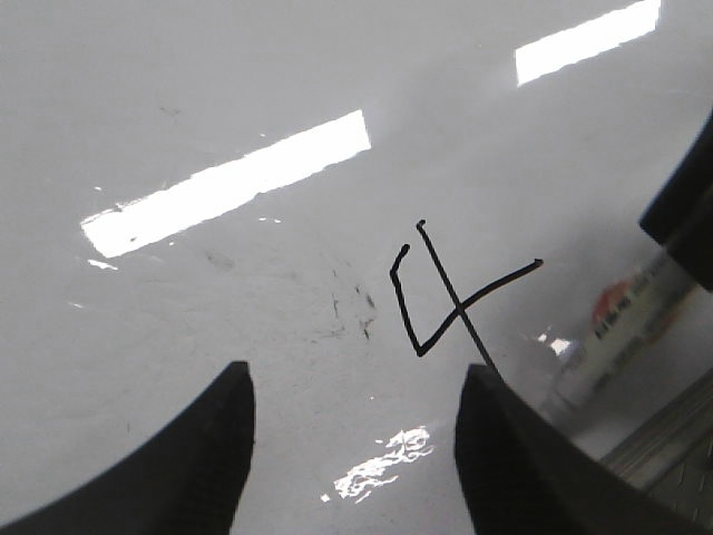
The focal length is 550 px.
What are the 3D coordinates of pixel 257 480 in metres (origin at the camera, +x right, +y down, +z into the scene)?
(-0.035, 0.084, 0.198)

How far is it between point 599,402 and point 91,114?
0.25m

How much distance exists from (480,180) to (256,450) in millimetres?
163

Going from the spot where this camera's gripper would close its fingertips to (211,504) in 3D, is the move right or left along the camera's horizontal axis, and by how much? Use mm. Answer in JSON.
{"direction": "left", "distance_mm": 22}

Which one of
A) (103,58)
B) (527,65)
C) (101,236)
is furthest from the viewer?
(527,65)

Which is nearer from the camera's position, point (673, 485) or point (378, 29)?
point (673, 485)

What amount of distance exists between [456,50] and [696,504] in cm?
24.4

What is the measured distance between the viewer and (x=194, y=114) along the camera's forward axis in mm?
244

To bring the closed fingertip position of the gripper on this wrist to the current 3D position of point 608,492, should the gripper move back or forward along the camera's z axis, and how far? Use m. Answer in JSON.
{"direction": "back", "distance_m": 0.045}

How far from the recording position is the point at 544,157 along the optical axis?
29.2 cm

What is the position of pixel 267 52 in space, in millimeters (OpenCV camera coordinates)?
(-43, -93, 267)

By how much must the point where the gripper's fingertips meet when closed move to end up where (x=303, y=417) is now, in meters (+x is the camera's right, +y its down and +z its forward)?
(-0.020, 0.032, 0.093)

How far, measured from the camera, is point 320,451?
20.7 centimetres

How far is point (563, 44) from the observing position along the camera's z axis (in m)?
0.33

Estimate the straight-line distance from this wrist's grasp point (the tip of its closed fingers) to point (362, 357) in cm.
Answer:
10.9

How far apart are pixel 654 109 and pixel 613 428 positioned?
0.19 m

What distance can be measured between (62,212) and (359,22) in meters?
0.17

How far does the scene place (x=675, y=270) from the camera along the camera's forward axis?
0.19 m

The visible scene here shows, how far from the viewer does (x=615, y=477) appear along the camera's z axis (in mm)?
76

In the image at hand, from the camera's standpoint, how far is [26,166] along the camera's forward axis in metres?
0.22

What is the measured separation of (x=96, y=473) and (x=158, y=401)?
2.9cm

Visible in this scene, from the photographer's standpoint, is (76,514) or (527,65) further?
(527,65)

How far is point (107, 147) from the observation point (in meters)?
0.23

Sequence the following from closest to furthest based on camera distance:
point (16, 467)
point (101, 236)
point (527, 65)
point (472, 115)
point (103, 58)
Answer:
point (16, 467) < point (101, 236) < point (103, 58) < point (472, 115) < point (527, 65)

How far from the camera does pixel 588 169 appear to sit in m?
0.30

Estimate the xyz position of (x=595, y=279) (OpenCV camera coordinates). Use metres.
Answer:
(0.117, 0.017, 0.272)
